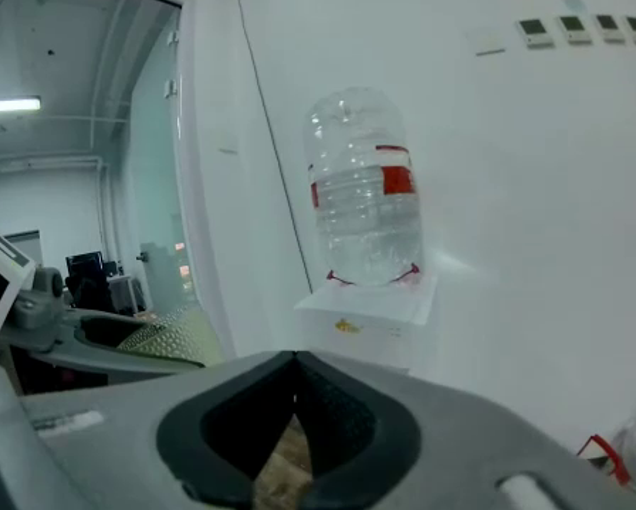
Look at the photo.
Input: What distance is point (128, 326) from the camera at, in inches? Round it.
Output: About 6 inches.
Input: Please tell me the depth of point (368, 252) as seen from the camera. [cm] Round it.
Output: About 45 centimeters.
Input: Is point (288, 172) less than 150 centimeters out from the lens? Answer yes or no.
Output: Yes.
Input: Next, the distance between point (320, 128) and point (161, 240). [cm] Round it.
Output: About 99 centimeters.
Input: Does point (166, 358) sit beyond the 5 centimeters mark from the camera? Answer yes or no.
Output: Yes.
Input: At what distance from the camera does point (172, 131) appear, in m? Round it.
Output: About 0.70 meters.
